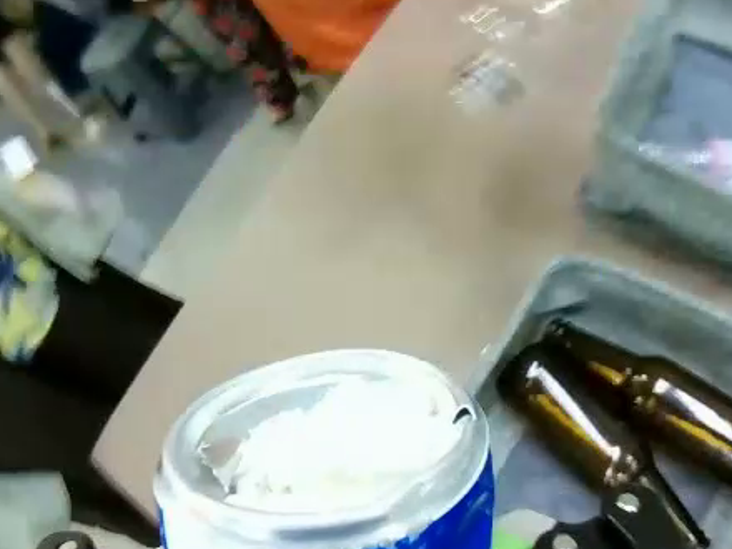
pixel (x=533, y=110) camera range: 56 centimeters
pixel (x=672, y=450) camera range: 38 centimeters
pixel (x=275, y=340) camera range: 54 centimeters
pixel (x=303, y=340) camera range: 53 centimeters
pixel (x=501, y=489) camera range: 42 centimeters
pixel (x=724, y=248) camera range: 39 centimeters
